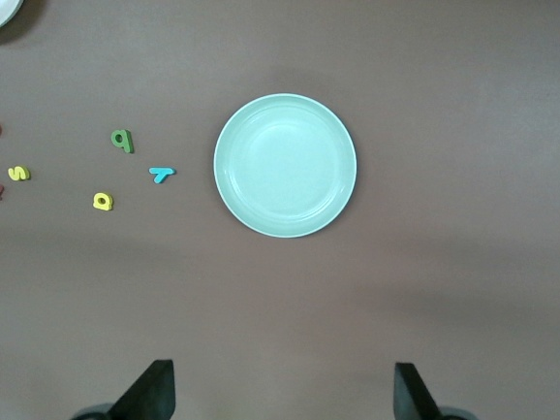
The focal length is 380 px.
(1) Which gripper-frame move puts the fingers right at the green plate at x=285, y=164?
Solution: 2.5 cm to the left, 11.6 cm up and 39.4 cm forward
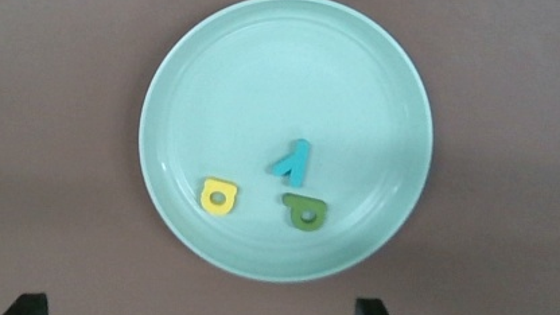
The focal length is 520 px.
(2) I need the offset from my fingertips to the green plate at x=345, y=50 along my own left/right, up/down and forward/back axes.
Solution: 8.5 cm to the right, 8.4 cm up and 20.4 cm forward
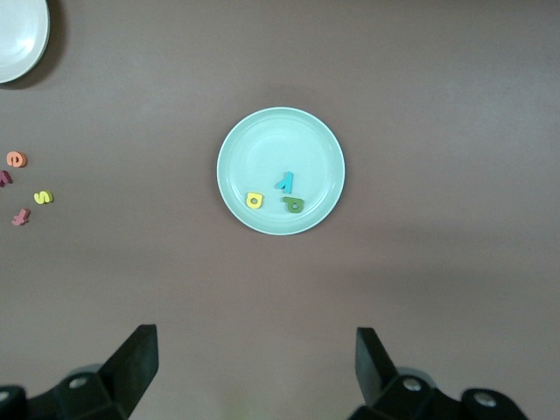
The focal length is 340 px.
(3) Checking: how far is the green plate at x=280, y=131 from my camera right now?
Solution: 53.2 cm
